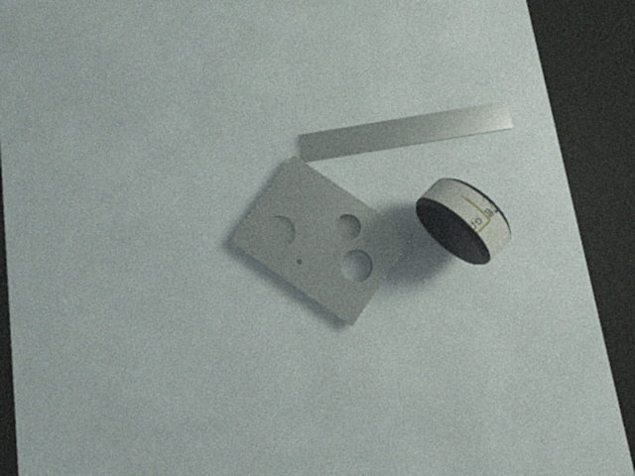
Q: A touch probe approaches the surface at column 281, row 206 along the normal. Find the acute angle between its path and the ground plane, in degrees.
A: 90
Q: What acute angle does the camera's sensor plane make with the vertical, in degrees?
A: 84
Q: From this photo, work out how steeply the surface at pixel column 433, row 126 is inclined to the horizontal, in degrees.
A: 0
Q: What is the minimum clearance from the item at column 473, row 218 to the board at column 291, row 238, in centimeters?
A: 1.5
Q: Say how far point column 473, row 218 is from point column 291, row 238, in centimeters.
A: 17.3
